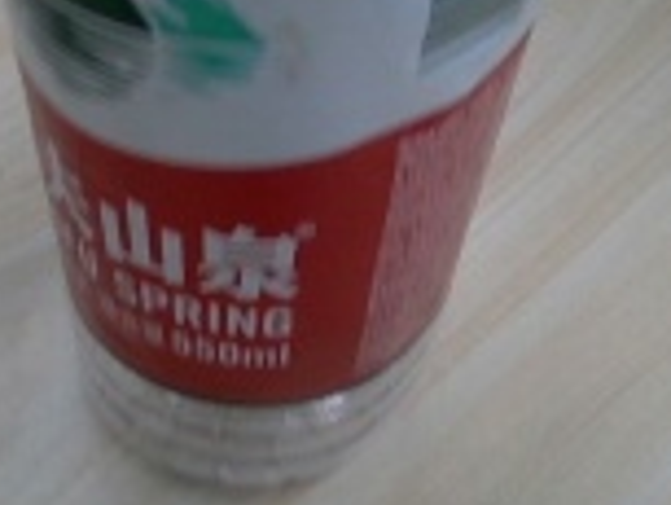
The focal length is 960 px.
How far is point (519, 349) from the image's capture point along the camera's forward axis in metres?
0.194

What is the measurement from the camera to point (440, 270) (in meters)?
0.134

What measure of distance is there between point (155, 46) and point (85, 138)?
0.063ft

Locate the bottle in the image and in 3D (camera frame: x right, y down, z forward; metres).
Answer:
[260,94], at (-0.007, -0.015, 0.090)

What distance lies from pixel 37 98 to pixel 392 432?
0.329 feet

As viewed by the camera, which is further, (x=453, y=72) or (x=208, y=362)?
(x=208, y=362)

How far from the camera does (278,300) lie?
0.381 feet

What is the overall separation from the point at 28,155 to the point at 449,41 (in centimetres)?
14.1

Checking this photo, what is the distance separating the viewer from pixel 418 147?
0.340ft

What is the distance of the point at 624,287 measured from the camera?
20.7 cm

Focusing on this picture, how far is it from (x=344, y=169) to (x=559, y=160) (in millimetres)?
137

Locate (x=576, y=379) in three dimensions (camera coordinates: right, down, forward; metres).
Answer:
(0.045, 0.024, 0.191)

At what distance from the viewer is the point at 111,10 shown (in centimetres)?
8.4

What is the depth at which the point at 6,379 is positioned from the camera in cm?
17.4

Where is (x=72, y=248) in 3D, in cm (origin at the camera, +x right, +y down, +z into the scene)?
(-3.6, -0.1, 12.5)

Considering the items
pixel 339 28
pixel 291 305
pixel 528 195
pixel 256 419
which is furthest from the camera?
pixel 528 195

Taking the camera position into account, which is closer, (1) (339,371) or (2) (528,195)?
(1) (339,371)

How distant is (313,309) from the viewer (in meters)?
0.120
